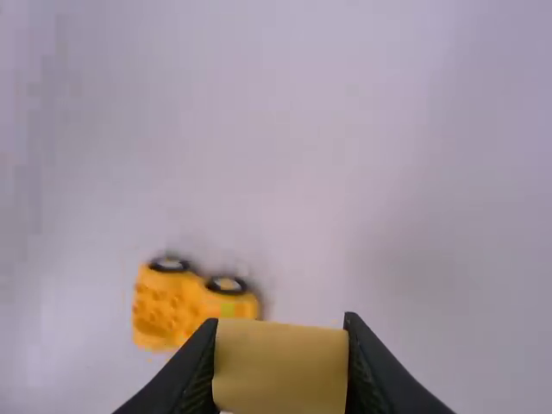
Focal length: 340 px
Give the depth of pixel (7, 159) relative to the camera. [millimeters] 340mm
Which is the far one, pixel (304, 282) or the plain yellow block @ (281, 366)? Pixel (304, 282)
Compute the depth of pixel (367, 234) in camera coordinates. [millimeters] 198mm
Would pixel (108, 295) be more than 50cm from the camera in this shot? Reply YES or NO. NO
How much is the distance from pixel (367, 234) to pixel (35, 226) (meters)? 0.313m
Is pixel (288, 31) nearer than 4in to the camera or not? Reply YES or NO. NO
